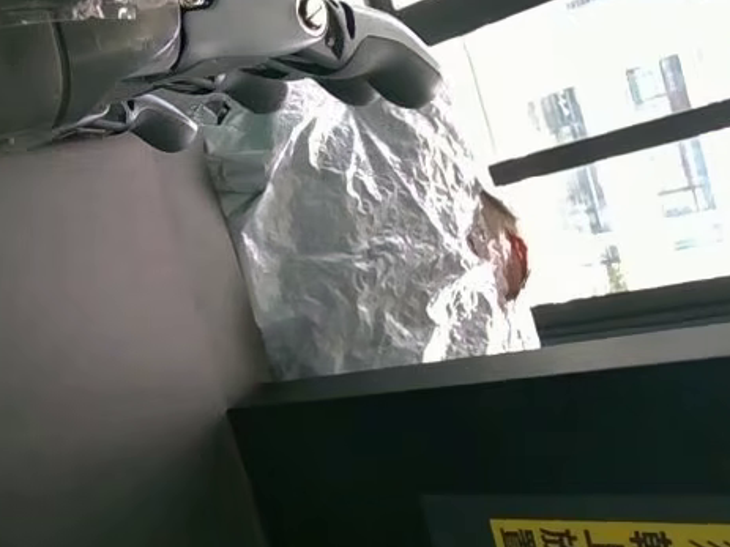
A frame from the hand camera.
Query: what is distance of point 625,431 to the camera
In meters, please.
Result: Approximately 0.274 m.
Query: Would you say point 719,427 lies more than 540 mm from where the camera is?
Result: no
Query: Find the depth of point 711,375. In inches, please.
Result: Its depth is about 10.1 in.
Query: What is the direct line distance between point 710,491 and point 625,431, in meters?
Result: It's about 0.034 m.
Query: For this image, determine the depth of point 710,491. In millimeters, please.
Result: About 267 mm.
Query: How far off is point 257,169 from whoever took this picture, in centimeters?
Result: Point 257,169 sits about 39.9 cm away.
